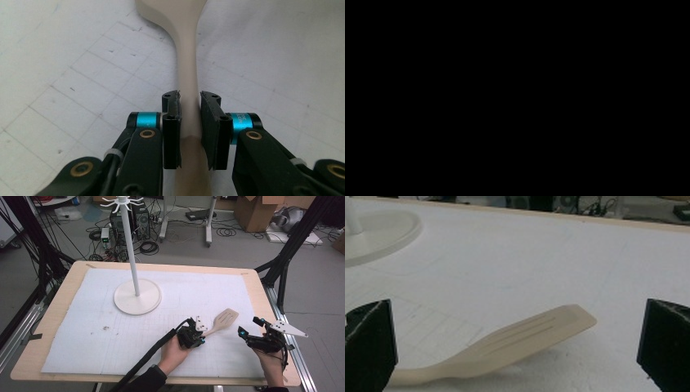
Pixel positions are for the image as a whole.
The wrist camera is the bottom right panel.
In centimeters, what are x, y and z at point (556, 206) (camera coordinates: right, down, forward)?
(23.0, -53.8, 182.4)

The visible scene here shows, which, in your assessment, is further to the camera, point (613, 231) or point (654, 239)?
point (613, 231)

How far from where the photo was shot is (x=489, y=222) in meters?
0.47

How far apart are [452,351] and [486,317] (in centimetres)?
4.9

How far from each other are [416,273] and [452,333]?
0.426 ft

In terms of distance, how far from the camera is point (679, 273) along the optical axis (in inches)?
12.06

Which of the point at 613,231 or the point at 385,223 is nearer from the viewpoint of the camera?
the point at 613,231

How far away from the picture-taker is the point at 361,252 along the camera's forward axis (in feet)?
1.26

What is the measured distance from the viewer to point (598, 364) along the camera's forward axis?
0.21 m

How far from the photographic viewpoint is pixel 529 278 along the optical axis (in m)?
0.32

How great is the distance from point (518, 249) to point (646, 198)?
2.40 metres

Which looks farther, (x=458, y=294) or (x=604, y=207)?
(x=604, y=207)

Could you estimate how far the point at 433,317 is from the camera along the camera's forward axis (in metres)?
0.27

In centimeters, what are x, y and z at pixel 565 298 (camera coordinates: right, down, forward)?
(4.5, 0.4, 28.6)

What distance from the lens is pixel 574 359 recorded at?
0.22m

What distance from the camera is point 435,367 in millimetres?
212

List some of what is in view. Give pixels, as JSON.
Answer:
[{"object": "spatula", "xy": [517, 343]}]

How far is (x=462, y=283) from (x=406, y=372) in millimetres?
133
